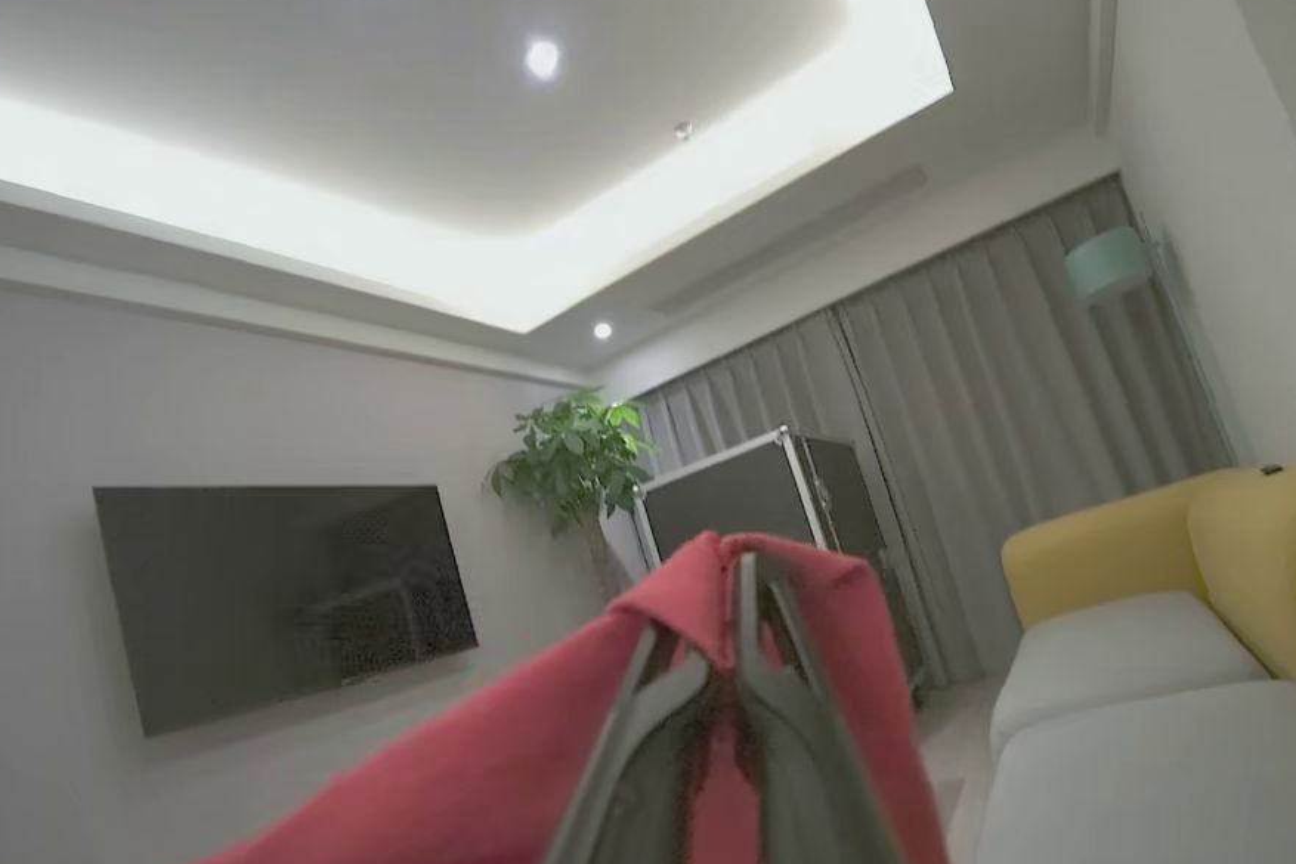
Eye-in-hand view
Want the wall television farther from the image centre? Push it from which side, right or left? Right
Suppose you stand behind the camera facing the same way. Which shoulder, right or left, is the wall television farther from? Right
